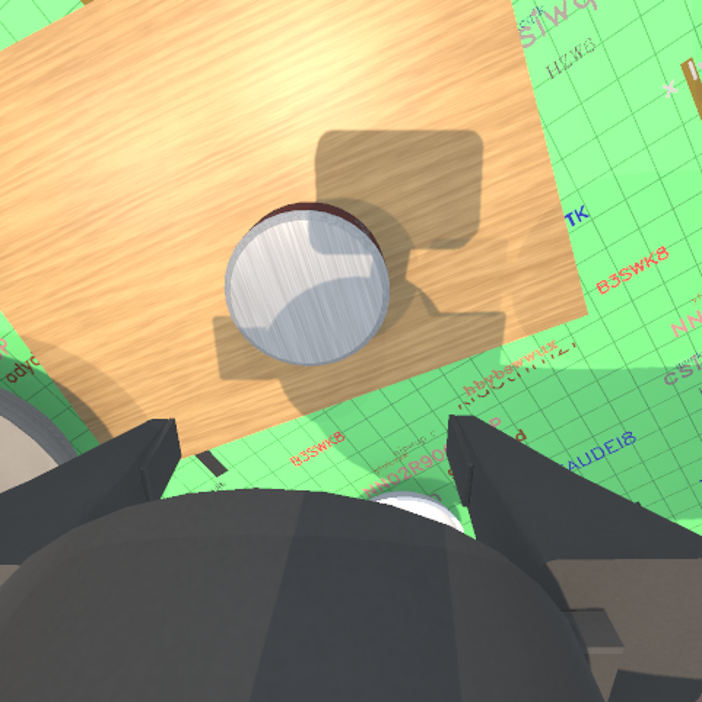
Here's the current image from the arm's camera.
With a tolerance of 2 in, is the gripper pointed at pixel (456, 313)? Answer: No
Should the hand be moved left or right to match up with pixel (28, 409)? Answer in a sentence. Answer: To line up with pixel (28, 409), the gripper must shift left.
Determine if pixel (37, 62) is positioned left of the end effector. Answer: Yes
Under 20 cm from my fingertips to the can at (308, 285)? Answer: Yes
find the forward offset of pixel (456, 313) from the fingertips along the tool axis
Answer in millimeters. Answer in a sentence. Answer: In the pointing direction, the distance still to close between the jaws and pixel (456, 313) is 146 mm.
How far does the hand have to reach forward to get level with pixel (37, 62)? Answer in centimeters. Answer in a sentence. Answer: Along where the gripper points, the separation between its tips and pixel (37, 62) is 14.6 cm.
